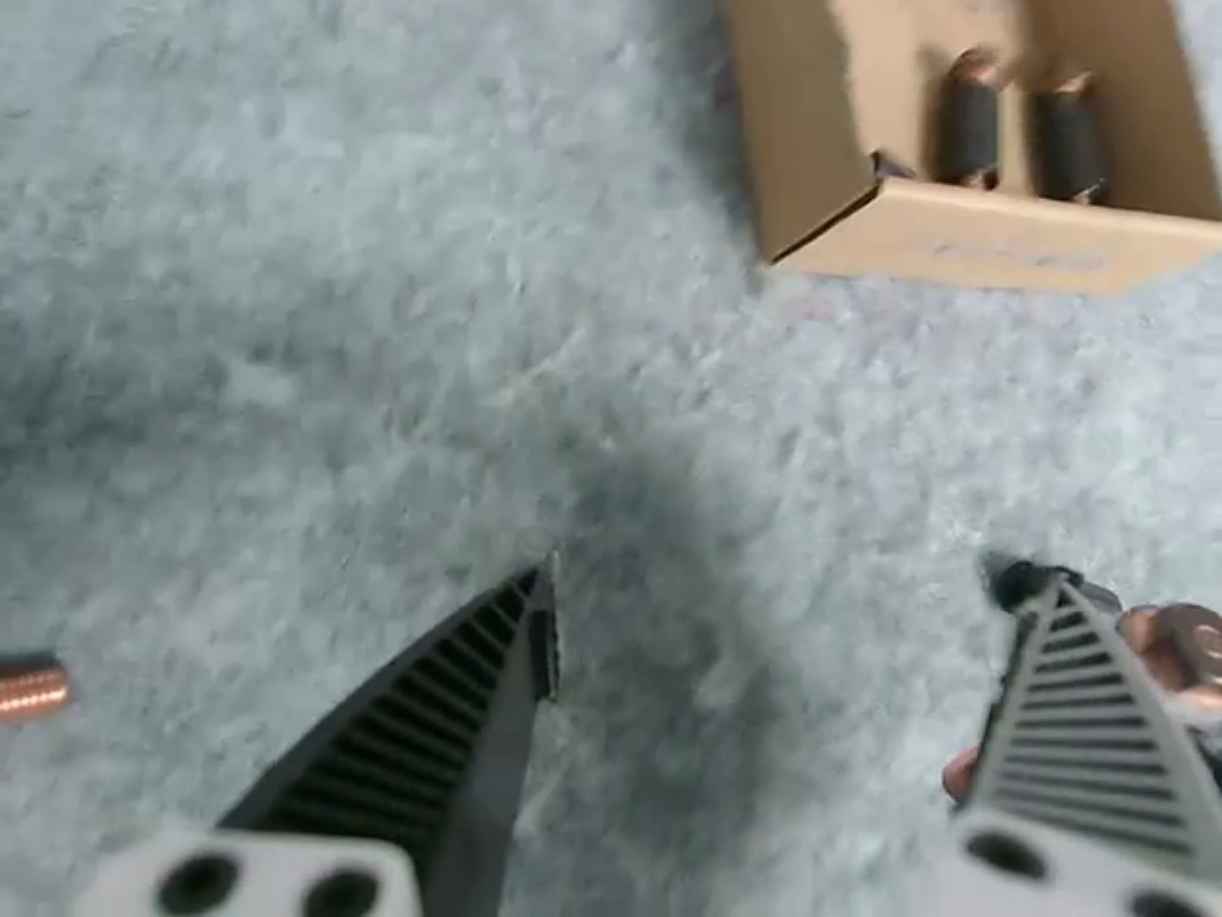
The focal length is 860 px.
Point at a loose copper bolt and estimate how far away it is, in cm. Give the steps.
Location: (29, 684)
Opposite edges: (36, 652), (36, 717)
Span in pixels = 717 - 652 = 65 px
Actual span ≈ 1.3 cm
Depth = focal length · actual span / span in pixels = 860 · 1.3 / 65 = 17.2 cm
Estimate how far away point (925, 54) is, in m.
0.312
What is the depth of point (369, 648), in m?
0.191
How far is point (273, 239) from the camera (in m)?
0.202
